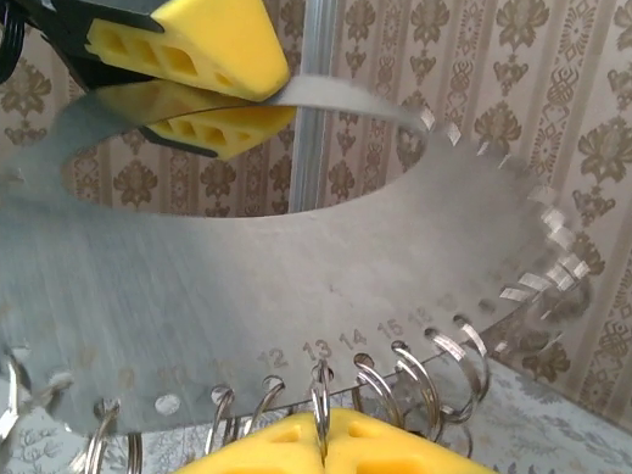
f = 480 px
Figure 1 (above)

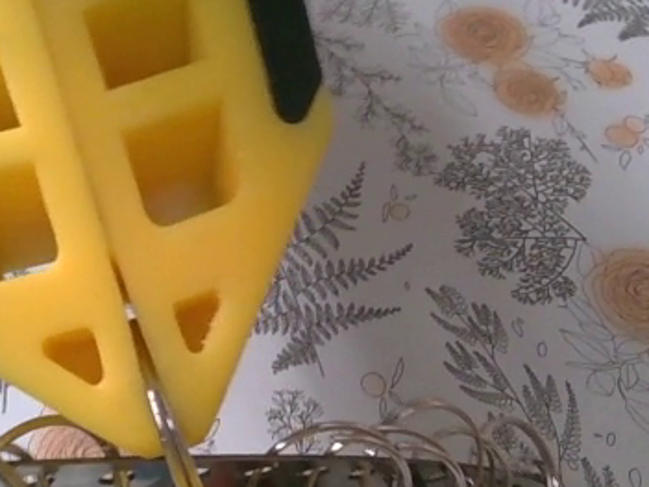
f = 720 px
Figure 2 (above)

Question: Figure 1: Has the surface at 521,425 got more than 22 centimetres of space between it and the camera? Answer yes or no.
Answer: yes

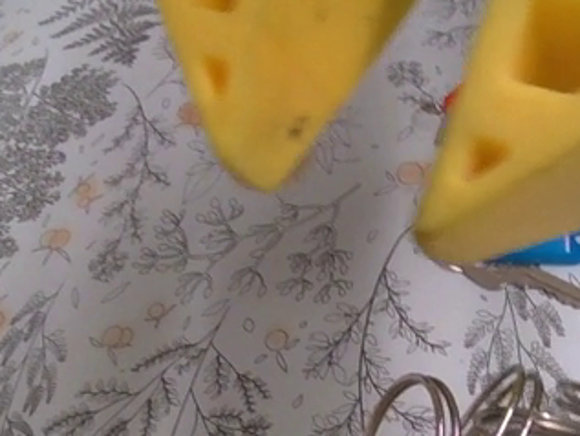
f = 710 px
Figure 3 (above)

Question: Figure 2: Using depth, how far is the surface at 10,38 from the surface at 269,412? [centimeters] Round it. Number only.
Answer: 18

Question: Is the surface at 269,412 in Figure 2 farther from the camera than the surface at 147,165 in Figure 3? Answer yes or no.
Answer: no

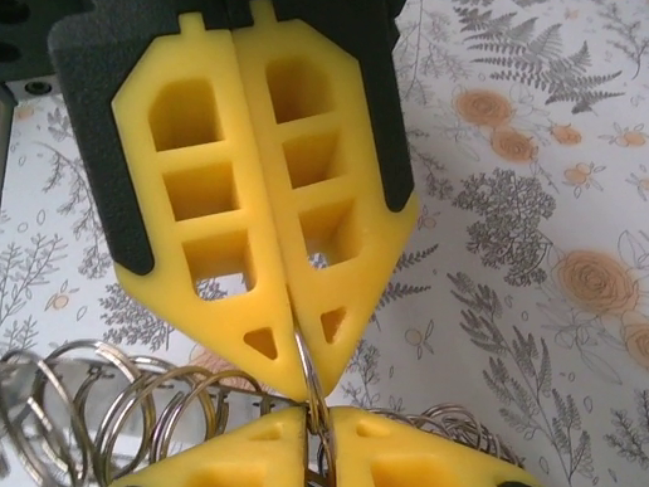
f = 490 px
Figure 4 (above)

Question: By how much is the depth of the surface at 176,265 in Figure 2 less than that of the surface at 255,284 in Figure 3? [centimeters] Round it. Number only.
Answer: 22

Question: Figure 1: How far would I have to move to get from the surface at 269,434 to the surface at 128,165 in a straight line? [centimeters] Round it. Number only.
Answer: 71

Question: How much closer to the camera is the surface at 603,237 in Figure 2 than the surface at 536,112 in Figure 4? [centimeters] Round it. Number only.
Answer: 7

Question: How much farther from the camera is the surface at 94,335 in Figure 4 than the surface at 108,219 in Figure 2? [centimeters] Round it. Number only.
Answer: 17

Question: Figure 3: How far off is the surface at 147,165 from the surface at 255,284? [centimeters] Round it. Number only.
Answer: 10

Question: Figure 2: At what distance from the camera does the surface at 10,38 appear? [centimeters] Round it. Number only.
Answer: 6

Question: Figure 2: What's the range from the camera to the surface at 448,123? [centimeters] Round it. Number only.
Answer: 31

